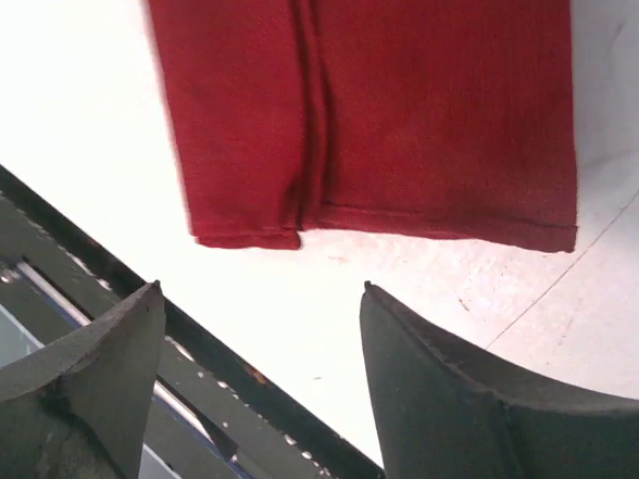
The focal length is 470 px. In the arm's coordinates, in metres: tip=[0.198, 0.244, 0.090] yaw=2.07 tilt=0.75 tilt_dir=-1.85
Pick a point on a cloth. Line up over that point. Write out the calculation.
Cloth: at (370, 95)
Where the gripper would land: (351, 225)
Gap right in the picture ≈ 0.004 m
Gap up in the picture ≈ 0.055 m
Picture right, in the arm's axes = (cos(yaw), sin(yaw)) = (cos(2.07), sin(2.07)) = (-0.479, 0.878)
Picture up, in the arm's axes = (-sin(yaw), cos(yaw)) = (-0.878, -0.479)
Move = gap right * picture right + gap up * picture up = 0.004 * (-0.479, 0.878) + 0.055 * (-0.878, -0.479) = (-0.050, -0.023) m
Goal = tip + move = (0.198, 0.244) + (-0.050, -0.023) = (0.148, 0.221) m
Length of the move = sqrt((-0.050)^2 + (-0.023)^2) = 0.055 m
Lined up before the move (within 0.02 m)? 0.055 >= 0.02, so no
